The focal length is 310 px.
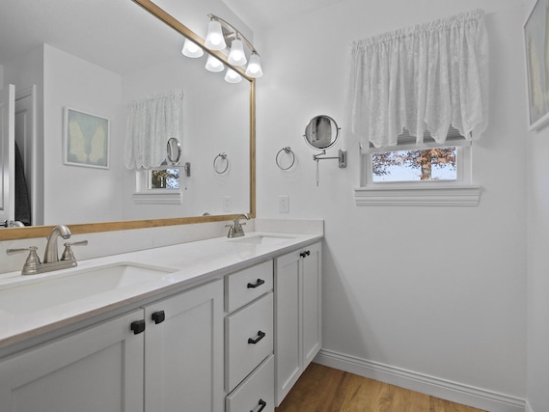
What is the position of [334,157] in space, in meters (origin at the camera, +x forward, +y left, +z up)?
(2.07, -0.40, 0.32)

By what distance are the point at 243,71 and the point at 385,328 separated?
205cm

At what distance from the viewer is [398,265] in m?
1.93

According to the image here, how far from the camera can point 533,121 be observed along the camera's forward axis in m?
1.45

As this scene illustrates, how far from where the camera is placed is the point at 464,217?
1766 mm

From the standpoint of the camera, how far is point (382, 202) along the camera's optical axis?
1956mm

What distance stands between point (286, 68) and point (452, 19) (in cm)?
105

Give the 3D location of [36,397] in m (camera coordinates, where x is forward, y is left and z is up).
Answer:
(0.60, 0.48, -0.38)

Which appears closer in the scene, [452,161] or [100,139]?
[100,139]

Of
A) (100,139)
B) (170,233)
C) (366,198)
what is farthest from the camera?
(366,198)

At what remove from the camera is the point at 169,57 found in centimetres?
168

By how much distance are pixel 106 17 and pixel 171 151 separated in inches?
26.3

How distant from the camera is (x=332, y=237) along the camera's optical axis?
2.11 meters

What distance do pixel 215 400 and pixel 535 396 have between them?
154cm

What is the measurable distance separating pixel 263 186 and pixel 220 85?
0.79 meters

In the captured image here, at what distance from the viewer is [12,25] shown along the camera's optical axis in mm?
1022

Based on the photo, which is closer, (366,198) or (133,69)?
(133,69)

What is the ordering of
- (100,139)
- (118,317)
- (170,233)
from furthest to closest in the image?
(170,233), (100,139), (118,317)

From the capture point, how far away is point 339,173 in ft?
6.83

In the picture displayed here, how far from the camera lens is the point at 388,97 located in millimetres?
1863

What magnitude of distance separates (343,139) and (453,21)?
86 cm

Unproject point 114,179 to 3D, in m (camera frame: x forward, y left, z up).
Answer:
(1.37, 0.73, 0.12)

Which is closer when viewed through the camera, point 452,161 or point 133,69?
point 133,69
